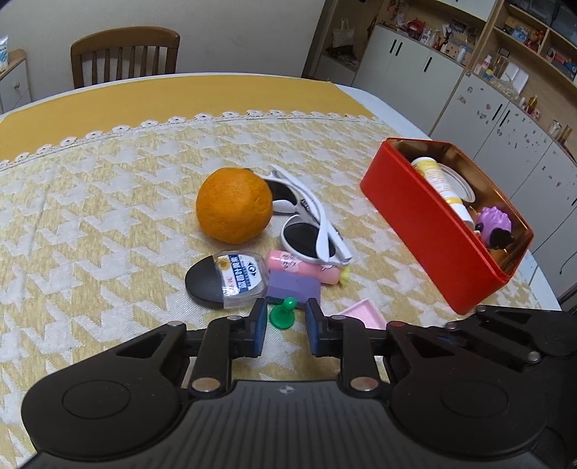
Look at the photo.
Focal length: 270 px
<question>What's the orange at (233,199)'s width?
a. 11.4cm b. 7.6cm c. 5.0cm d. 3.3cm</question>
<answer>c</answer>
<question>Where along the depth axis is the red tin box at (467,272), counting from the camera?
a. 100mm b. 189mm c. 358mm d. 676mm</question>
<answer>b</answer>
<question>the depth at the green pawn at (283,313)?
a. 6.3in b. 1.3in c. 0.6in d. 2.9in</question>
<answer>a</answer>
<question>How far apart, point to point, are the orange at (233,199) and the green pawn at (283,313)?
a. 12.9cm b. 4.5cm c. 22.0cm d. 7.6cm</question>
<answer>d</answer>
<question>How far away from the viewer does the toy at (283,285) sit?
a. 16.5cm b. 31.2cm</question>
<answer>a</answer>
